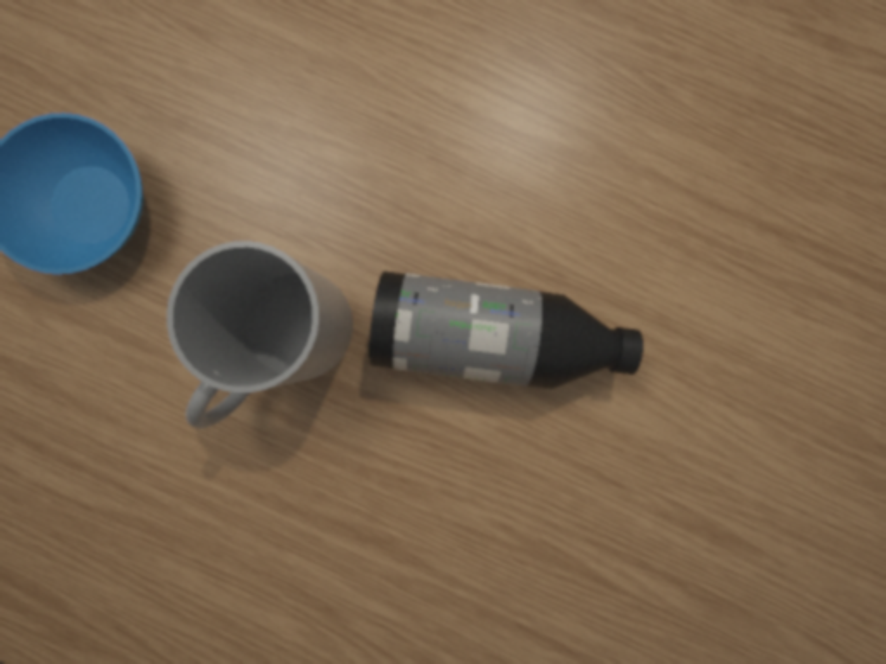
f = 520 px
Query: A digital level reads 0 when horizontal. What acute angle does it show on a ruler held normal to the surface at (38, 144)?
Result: Roughly 32°.
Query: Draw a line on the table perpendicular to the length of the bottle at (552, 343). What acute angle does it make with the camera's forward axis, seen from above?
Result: Roughly 8°.
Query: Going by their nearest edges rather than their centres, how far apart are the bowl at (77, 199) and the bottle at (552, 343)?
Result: Roughly 165 millimeters.
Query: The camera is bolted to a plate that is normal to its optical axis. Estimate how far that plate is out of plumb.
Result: Roughly 88°.
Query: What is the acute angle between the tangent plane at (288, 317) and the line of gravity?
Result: Roughly 90°.
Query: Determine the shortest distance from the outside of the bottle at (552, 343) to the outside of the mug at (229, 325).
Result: Roughly 21 millimeters.
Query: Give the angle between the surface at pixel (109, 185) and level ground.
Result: Roughly 1°.
